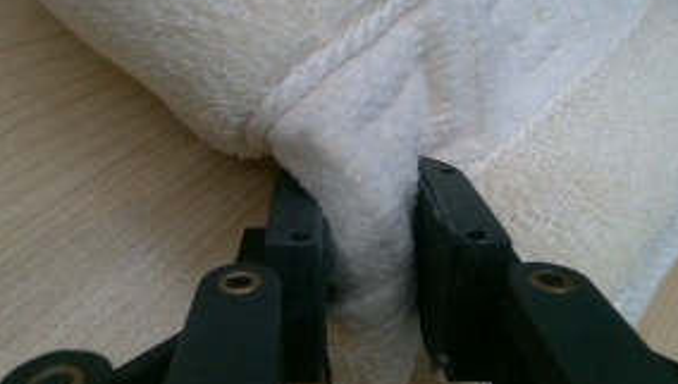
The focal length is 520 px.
- I want to know how far the spot at pixel 282,65 is from the camera.
- 81 mm
- Report the depth value at the spot at pixel 662,299.
- 155 mm
- Estimate the camera's range to the spot at pixel 294,13.
- 82 mm
